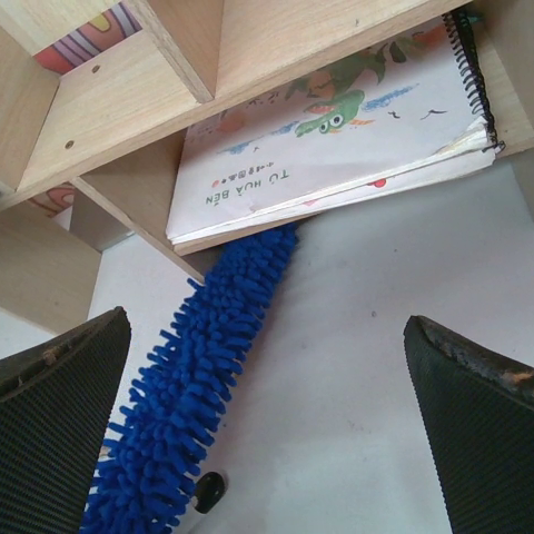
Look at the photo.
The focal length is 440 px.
Determine the axial distance between the fingertips and the spiral-bound picture book. Spell it out. twenty-four centimetres
Relative to the TCP, is the spiral-bound picture book off to the right? Yes or no? yes
How far away from the viewer does the duster sit? Spell it out. thirty-eight centimetres
